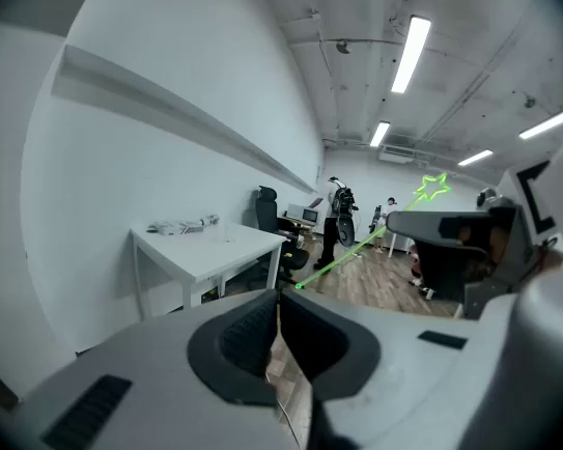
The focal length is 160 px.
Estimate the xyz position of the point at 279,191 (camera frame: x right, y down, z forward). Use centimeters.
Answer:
(-3.3, -55.9, 254.3)

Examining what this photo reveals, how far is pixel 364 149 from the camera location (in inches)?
183.26

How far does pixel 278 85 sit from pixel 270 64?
0.280 m

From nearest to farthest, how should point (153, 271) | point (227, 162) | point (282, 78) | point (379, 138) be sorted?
point (153, 271)
point (227, 162)
point (282, 78)
point (379, 138)

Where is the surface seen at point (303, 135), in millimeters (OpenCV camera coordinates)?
(421, -1669, 2628)

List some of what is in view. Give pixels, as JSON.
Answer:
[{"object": "star stick", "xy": [431, 189]}, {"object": "cup", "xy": [227, 232]}]

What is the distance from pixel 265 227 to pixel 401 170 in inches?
206.56

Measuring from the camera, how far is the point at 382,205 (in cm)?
404.7

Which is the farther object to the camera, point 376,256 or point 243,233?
point 376,256

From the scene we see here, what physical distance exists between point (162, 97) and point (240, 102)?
2.006 ft

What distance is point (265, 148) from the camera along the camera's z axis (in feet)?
5.021

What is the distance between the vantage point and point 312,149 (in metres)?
3.459

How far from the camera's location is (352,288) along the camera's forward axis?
207.8 cm

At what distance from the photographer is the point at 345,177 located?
16.302ft

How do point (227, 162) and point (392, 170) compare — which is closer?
point (227, 162)

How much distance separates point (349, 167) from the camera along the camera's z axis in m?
4.883

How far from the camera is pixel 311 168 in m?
3.635

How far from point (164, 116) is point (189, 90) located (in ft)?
0.729
